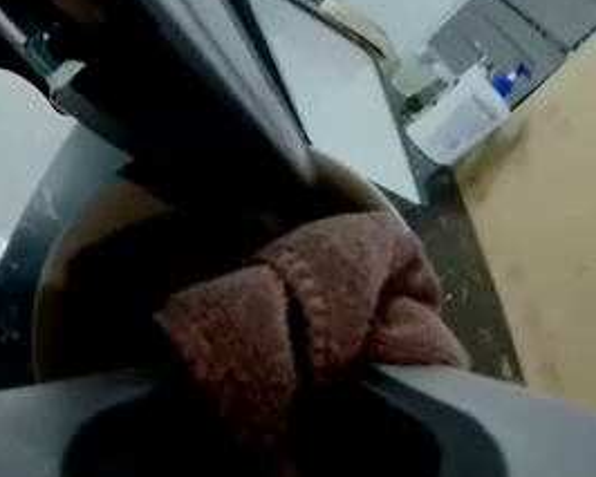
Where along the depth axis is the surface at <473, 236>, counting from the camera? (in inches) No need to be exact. 19 in
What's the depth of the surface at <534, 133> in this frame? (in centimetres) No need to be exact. 44 cm
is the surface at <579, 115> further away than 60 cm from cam no
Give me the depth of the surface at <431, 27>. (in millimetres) 2260 mm
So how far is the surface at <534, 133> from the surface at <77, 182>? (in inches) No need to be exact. 23 in
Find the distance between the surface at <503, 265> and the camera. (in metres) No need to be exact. 0.47 m
